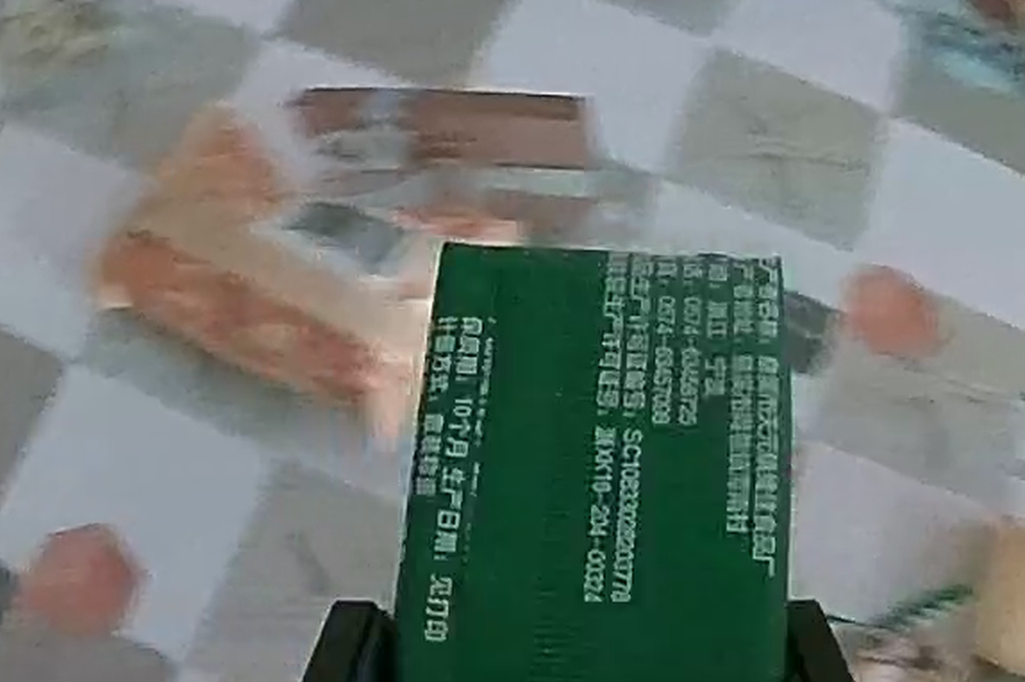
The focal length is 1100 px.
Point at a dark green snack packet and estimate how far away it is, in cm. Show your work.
Location: (593, 538)
Endpoints: (401, 571), (785, 579)
Apparent span = √((785 - 401)² + (579 - 571)²) = 384 px
Physical span ≈ 3.8 cm
Depth = focal length × physical span / apparent span = 1100 × 3.8 / 384 = 10.9 cm
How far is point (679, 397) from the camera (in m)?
0.115
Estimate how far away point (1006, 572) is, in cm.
27.2
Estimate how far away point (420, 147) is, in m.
0.329
